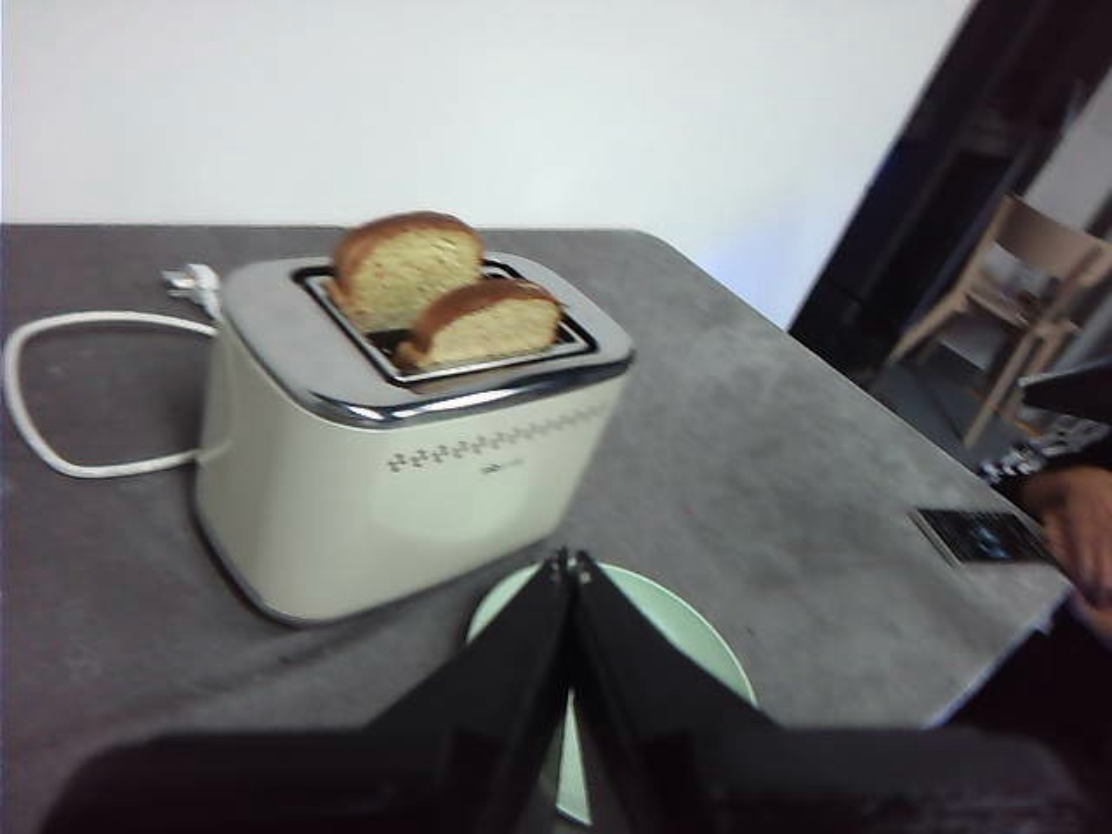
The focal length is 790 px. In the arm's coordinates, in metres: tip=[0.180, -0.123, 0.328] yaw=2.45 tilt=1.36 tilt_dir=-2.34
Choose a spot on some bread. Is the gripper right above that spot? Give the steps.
Bread: at (400, 261)
Where the gripper would land: below the image
Gap right in the image ~ -0.067 m
Gap up in the image ~ 0.343 m
Image right, in the arm's axes = (cos(yaw), sin(yaw)) = (cos(2.45), sin(2.45)) = (-0.770, 0.638)
Image up, in the arm's axes = (-sin(yaw), cos(yaw)) = (-0.638, -0.770)
Move = gap right * image right + gap up * image up = -0.067 * (-0.770, 0.638) + 0.343 * (-0.638, -0.770) = (-0.167, -0.307) m
Target = tip + move = (0.180, -0.123) + (-0.167, -0.307) = (0.013, -0.430) m
Distance to move = sqrt((-0.167)**2 + (-0.307)**2) = 0.349 m
Lined up (within 0.02 m)? 0.349 >= 0.02, so no
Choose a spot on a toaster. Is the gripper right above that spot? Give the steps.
Toaster: at (360, 478)
Where the gripper would land: below the image
Gap right in the image ~ -0.053 m
Gap up in the image ~ 0.227 m
Image right, in the arm's axes = (cos(yaw), sin(yaw)) = (cos(2.45), sin(2.45)) = (-0.770, 0.638)
Image up, in the arm's axes = (-sin(yaw), cos(yaw)) = (-0.638, -0.770)
Move = gap right * image right + gap up * image up = -0.053 * (-0.770, 0.638) + 0.227 * (-0.638, -0.770) = (-0.104, -0.209) m
Target = tip + move = (0.180, -0.123) + (-0.104, -0.209) = (0.076, -0.332) m
Distance to move = sqrt((-0.104)**2 + (-0.209)**2) = 0.233 m
Lined up (within 0.02 m)? 0.233 >= 0.02, so no
